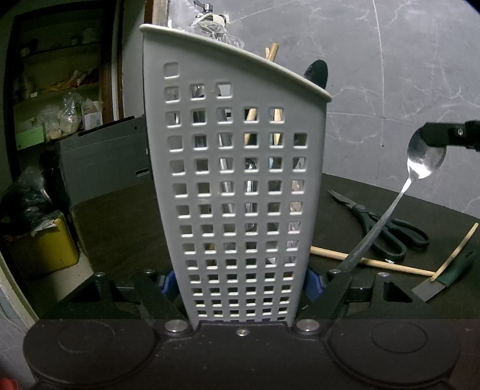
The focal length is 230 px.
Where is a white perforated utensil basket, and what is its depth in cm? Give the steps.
Location: (234, 186)
Opposite edges: (153, 176), (322, 174)
Size in pixels = √((322 − 153)² + (176 − 174)²) = 169 px
Real size ≈ 5.6 cm
Distance = focal length × real size ÷ size in pixels = 230 × 5.6 ÷ 169 = 7.6 cm
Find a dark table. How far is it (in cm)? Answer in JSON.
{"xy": [120, 222], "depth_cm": 28.5}
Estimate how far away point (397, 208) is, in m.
0.301
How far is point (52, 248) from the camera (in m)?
1.026
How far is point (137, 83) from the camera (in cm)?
116.0
